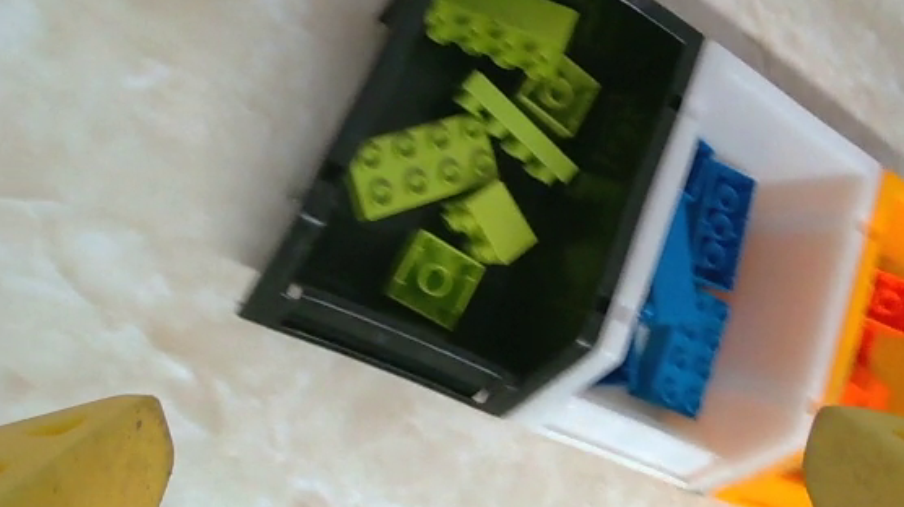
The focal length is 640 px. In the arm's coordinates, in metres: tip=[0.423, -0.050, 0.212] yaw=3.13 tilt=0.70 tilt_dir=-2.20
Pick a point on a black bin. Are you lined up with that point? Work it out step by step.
Black bin: pixel (381, 333)
Spot straight below the gripper: (297, 327)
Offset right in the picture ~ 0.030 m
Offset up in the picture ~ -0.003 m
Picture right, in the arm's axes = (cos(yaw), sin(yaw)) = (cos(3.13), sin(3.13)) = (-1.000, 0.012)
Picture up, in the arm's axes = (-sin(yaw), cos(yaw)) = (-0.012, -1.000)
Move = offset right * picture right + offset up * picture up = 0.030 * (-1.000, 0.012) + (-0.003) * (-0.012, -1.000) = (-0.030, 0.003) m
Target = tip + move = (0.423, -0.050) + (-0.030, 0.003) = (0.393, -0.047) m
Length of the move = sqrt((-0.030)**2 + 0.003**2) = 0.030 m
Lined up (within 0.02 m)? 0.030 >= 0.02, so no
